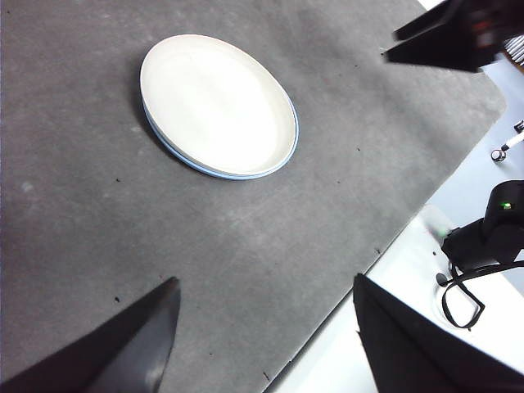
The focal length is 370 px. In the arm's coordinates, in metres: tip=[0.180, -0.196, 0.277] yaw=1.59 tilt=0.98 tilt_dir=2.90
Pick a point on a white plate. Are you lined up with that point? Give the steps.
White plate: pixel (217, 108)
Spot straight below the gripper: (163, 382)
Gap right in the picture ≈ 0.020 m
Gap up in the picture ≈ 0.318 m
Picture right, in the arm's axes = (cos(yaw), sin(yaw)) = (cos(1.59), sin(1.59)) = (-0.019, 1.000)
Picture up, in the arm's axes = (-sin(yaw), cos(yaw)) = (-1.000, -0.019)
Move = gap right × picture right + gap up × picture up = 0.020 × (-0.019, 1.000) + 0.318 × (-1.000, -0.019) = (-0.318, 0.014) m
Target = tip + move = (0.180, -0.196) + (-0.318, 0.014) = (-0.138, -0.182) m
Length of the move = √((-0.318)² + 0.014²) = 0.318 m
Lined up (within 0.02 m)? 0.318 ≥ 0.02, so no
